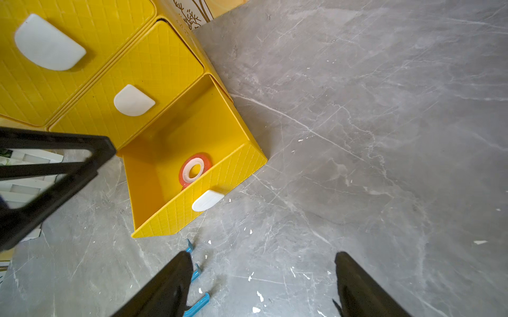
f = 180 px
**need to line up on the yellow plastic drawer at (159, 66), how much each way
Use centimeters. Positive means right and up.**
[-12.2, 8.6]

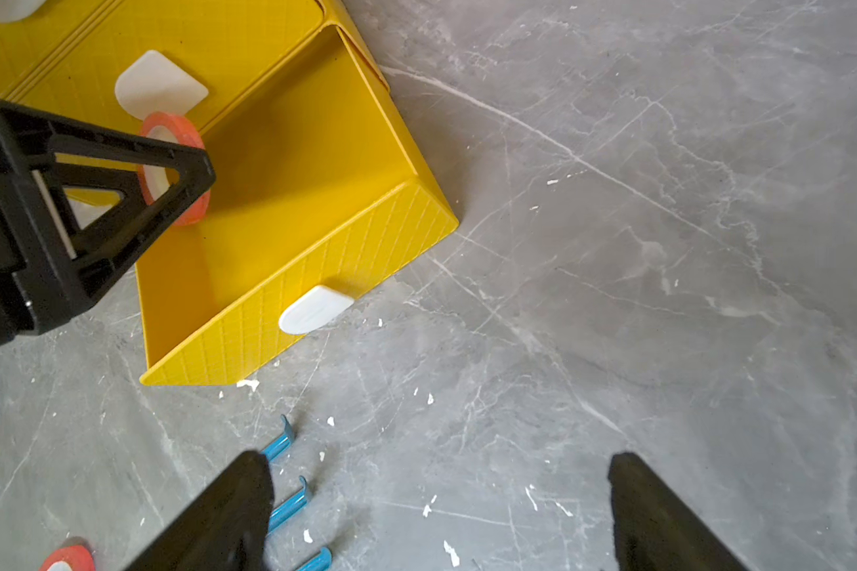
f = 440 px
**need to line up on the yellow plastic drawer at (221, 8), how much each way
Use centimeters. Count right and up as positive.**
[-10.9, 7.9]

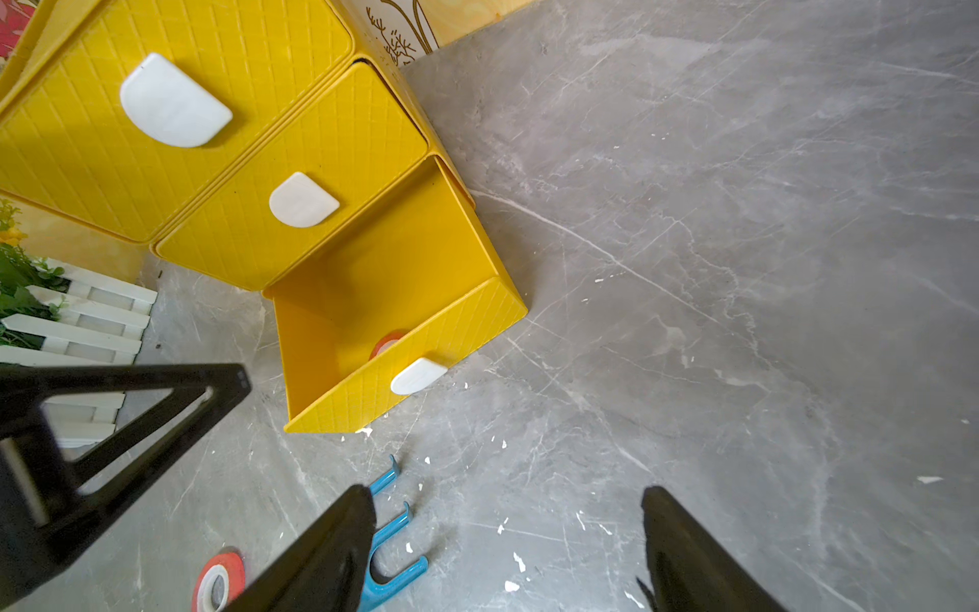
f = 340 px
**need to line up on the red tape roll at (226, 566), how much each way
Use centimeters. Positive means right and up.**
[-24.2, -23.4]

